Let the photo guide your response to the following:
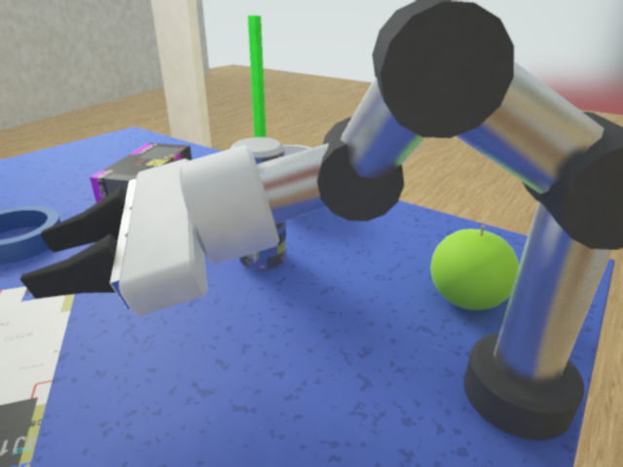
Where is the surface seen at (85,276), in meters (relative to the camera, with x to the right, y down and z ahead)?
(-0.138, 0.026, 0.265)

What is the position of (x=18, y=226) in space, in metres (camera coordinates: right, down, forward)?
(-0.368, -0.009, 0.546)

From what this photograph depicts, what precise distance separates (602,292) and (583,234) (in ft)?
0.907

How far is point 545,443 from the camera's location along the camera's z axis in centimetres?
29.3

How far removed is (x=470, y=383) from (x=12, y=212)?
550 mm

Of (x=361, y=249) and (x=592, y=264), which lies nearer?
(x=592, y=264)

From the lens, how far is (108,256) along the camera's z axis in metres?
0.257

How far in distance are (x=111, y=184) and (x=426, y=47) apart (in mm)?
409

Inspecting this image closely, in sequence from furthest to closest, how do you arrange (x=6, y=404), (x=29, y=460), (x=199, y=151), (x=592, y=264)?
1. (x=199, y=151)
2. (x=6, y=404)
3. (x=29, y=460)
4. (x=592, y=264)

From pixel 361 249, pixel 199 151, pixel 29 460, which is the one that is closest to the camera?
pixel 29 460

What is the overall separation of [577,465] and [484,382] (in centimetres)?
95.2

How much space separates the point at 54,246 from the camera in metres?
0.311

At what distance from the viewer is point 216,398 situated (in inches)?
12.71

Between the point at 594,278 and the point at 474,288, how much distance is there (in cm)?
13.4

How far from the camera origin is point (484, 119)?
197 millimetres

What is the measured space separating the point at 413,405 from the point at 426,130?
211 millimetres

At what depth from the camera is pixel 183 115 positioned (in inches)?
100.42

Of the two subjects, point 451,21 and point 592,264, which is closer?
point 451,21

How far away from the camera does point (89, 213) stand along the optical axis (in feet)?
1.003

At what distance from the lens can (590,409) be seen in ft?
3.698

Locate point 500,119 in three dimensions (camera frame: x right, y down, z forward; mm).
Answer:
(90, -54, 205)

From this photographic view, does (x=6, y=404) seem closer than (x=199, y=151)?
Yes

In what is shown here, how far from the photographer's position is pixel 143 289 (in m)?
0.235
